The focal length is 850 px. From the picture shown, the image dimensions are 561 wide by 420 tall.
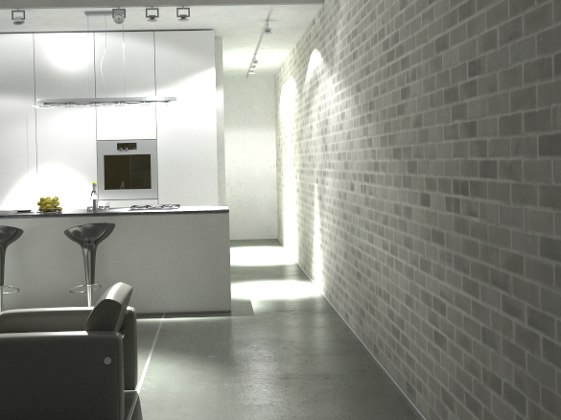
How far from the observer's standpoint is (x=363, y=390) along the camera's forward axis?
17.5ft

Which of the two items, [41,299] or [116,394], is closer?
[116,394]

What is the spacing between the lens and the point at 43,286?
7988mm

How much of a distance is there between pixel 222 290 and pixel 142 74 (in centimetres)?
308

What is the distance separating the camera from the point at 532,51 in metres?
3.00

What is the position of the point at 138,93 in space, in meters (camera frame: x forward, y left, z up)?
(9.83, 1.66, 1.36)

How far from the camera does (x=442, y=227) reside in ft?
14.0

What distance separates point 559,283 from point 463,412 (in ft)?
4.44

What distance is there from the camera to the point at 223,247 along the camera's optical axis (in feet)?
26.6

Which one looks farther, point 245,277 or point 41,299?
point 245,277

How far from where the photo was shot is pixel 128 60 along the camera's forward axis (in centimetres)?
980

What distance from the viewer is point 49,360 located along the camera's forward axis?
4420 millimetres

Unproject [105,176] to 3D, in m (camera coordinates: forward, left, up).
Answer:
(9.85, 2.04, 0.39)

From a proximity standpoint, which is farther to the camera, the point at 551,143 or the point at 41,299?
the point at 41,299

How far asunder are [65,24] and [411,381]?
20.0 feet

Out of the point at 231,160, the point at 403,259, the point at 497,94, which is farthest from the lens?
the point at 231,160

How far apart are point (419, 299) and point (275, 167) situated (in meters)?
11.0

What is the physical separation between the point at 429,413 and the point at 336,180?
11.7 feet

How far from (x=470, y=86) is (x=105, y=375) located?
92.6 inches

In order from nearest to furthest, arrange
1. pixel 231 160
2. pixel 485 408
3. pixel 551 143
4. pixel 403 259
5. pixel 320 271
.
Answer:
pixel 551 143 < pixel 485 408 < pixel 403 259 < pixel 320 271 < pixel 231 160

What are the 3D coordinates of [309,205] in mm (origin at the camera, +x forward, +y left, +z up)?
(10299, -344, 54)

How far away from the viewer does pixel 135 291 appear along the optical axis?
8057mm

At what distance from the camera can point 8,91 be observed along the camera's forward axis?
971cm
